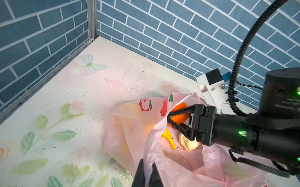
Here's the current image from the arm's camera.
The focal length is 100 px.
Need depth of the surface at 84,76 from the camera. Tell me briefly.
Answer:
Seen from the camera, the surface at 84,76 lies at a depth of 391mm.
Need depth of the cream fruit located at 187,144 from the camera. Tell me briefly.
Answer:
Seen from the camera, the cream fruit located at 187,144 lies at a depth of 324mm.
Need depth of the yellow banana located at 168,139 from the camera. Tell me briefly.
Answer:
Seen from the camera, the yellow banana located at 168,139 lies at a depth of 329mm.
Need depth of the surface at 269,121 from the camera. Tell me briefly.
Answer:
Seen from the camera, the surface at 269,121 lies at a depth of 134mm.
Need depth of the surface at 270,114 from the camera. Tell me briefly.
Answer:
Seen from the camera, the surface at 270,114 lies at a depth of 131mm.
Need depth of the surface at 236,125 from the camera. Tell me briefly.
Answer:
Seen from the camera, the surface at 236,125 lies at a depth of 164mm.
